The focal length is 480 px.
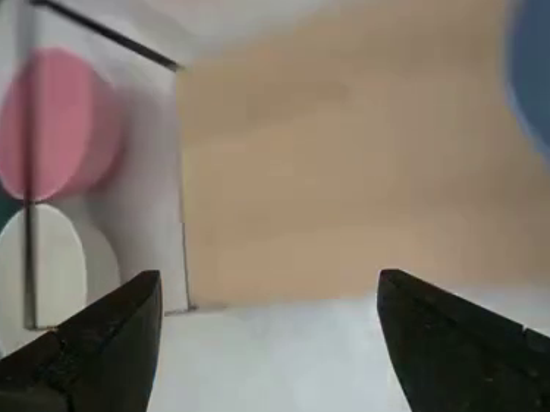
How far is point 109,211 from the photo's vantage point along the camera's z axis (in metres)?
0.479

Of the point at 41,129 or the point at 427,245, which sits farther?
the point at 41,129

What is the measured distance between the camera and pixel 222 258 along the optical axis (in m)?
0.347

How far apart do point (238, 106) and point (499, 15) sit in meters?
0.175

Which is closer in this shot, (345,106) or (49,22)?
(345,106)

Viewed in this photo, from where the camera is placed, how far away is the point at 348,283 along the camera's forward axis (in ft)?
0.984

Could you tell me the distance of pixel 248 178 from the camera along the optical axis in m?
0.345

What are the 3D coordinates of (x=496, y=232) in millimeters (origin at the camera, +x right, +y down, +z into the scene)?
(118, 14, 267)

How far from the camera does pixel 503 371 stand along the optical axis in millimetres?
69

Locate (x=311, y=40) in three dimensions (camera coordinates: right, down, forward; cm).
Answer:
(2.4, -11.5, 33.5)

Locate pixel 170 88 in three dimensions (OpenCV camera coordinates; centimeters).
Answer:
(-10.3, -11.5, 45.9)

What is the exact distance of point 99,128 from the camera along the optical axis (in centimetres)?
41.8

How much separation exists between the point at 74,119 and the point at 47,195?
10.1 cm

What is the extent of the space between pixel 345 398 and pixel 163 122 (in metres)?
0.294

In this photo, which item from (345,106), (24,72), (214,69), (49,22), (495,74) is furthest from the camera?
(49,22)

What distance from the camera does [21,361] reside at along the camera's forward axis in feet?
0.202

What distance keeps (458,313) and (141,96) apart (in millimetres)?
447

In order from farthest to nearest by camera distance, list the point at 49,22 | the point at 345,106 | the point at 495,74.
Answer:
the point at 49,22 → the point at 345,106 → the point at 495,74

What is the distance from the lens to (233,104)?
35.9 cm

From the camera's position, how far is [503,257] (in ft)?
0.864

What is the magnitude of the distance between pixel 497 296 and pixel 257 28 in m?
0.290

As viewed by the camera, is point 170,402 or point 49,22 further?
point 49,22

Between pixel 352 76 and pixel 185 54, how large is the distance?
0.205m
